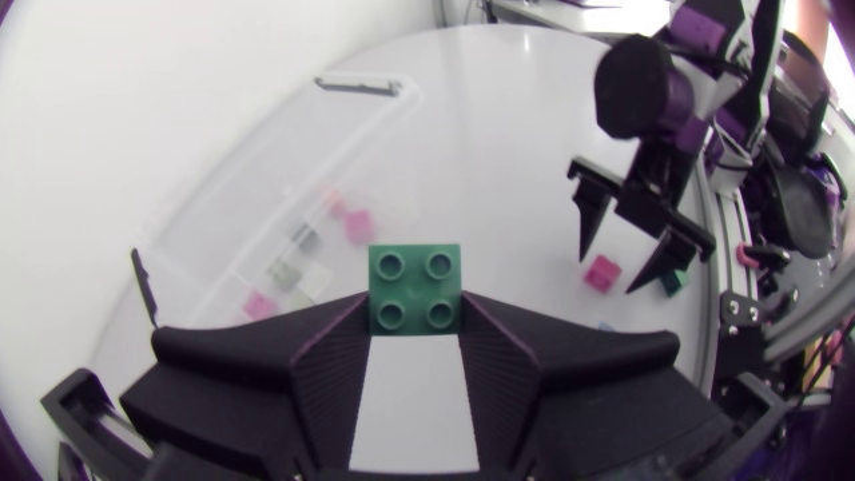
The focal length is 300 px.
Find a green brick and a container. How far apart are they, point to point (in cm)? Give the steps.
Green brick: at (416, 286), depth ≈ 9.4 cm
Container: at (235, 219), depth ≈ 30.7 cm
Difference in the image plane ≈ 20.8 cm
Depth difference = 30.7 − 9.4 = 21.3 cm
Total distance = √(difference in the image plane² + depth difference²) = √(20.8² + 21.3²) = 29.8 cm
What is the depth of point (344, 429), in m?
0.065
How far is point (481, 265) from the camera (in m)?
0.321
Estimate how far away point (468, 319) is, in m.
0.086
